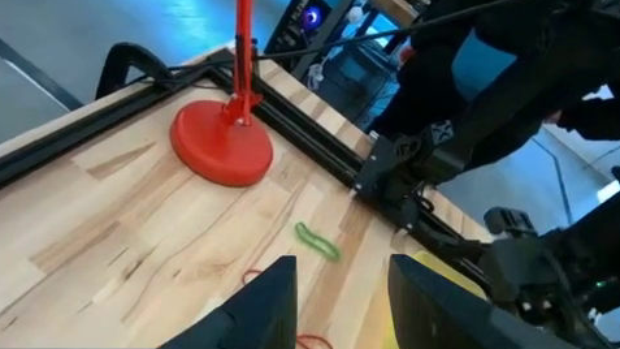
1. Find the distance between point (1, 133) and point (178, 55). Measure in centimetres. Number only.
102.3
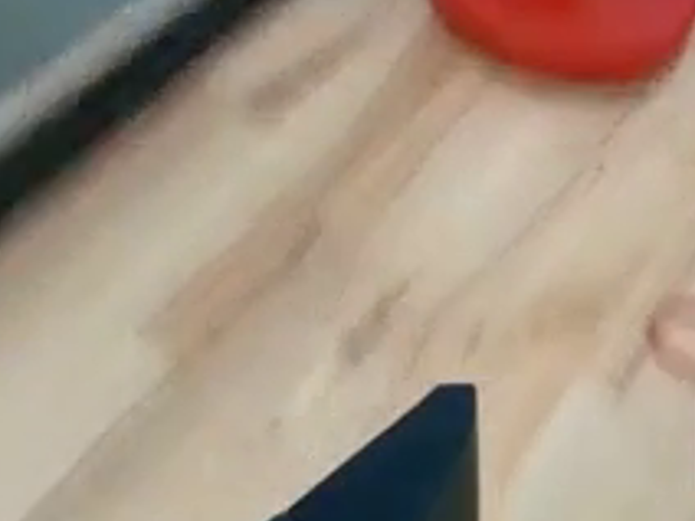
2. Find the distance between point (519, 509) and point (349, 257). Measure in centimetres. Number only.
13.0
